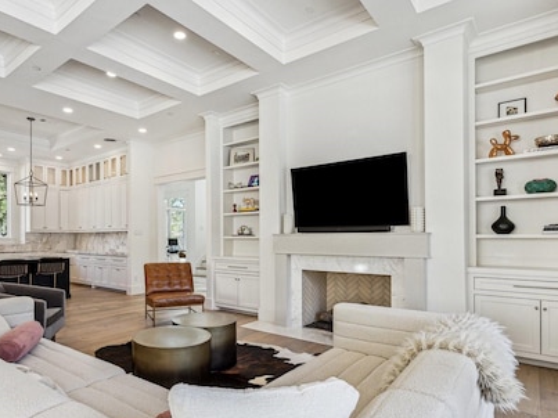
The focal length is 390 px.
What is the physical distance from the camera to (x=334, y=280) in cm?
528

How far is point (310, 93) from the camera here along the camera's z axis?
17.2 feet

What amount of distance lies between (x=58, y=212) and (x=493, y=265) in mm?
8683

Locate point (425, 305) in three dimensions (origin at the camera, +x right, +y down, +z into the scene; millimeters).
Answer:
(1397, 959, 4077)

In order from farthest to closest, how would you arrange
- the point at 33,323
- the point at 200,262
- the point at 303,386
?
the point at 200,262
the point at 33,323
the point at 303,386

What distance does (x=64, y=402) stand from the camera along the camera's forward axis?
1034 millimetres

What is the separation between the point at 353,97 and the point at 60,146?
610 centimetres

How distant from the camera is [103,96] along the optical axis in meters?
5.51

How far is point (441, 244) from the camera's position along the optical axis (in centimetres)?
410

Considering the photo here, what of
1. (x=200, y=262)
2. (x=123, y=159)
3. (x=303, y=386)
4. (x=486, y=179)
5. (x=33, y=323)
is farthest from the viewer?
(x=200, y=262)

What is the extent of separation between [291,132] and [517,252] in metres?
2.81

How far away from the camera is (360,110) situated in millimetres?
4900

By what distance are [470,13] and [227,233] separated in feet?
12.6

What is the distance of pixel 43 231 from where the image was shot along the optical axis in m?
8.39

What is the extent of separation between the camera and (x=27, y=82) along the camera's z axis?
4508mm

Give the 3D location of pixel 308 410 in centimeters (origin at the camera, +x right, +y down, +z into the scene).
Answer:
(7, 48, 93)

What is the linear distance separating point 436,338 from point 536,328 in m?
2.29

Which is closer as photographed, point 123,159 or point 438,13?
point 438,13

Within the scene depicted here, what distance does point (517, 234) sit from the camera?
160 inches

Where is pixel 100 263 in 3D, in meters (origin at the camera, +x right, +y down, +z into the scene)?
(-3.81, 1.16, 7.83)

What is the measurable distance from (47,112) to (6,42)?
1715 millimetres

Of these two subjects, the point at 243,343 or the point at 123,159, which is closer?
the point at 243,343

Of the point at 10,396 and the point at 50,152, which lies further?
the point at 50,152
